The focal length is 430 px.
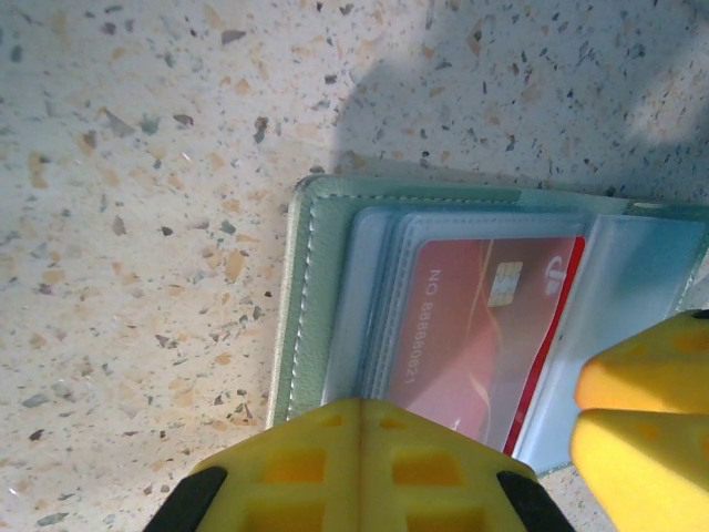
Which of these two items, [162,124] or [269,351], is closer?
[162,124]

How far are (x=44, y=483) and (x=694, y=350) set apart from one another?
15.1 centimetres

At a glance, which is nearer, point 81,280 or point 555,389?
point 81,280

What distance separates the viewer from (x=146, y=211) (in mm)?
69

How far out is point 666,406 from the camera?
0.108 metres

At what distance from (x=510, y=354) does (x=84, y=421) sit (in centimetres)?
9.3

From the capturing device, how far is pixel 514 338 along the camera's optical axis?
10.6 centimetres

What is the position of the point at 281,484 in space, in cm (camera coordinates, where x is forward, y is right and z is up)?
(6.1, -1.0, -3.1)

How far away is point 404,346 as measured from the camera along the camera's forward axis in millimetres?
89

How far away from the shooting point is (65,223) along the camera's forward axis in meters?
0.064

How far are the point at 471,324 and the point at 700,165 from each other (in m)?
0.110

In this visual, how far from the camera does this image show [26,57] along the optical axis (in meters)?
0.056

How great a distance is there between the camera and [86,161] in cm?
6.3

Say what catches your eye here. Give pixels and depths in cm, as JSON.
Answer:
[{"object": "red credit card", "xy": [478, 334], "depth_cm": 9.9}, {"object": "card holder", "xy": [301, 277], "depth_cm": 7.8}]

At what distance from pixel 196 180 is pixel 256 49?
0.075 feet

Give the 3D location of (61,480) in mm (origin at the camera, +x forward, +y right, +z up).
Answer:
(79, -54, -40)

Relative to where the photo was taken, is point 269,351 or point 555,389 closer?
point 269,351

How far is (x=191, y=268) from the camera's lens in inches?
2.98
